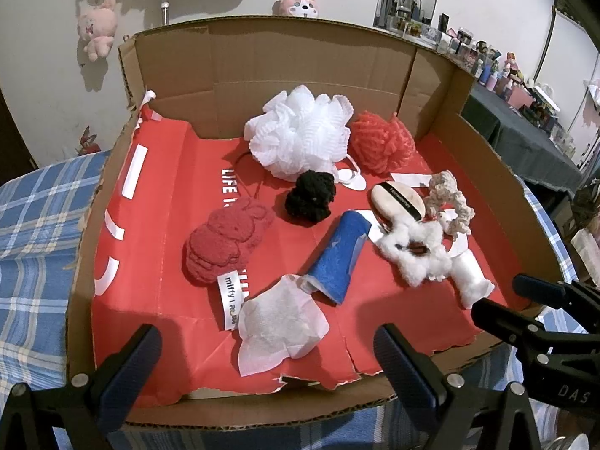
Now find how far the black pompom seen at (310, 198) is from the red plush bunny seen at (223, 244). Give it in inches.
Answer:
2.8
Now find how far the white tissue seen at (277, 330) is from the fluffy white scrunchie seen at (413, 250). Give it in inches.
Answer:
5.2
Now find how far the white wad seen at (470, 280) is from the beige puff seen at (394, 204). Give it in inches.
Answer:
3.8
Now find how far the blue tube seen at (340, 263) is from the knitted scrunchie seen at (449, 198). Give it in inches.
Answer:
5.6
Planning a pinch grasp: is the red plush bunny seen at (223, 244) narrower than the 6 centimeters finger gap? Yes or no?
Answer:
Yes.
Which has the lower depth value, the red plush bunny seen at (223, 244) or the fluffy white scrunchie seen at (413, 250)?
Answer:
red plush bunny
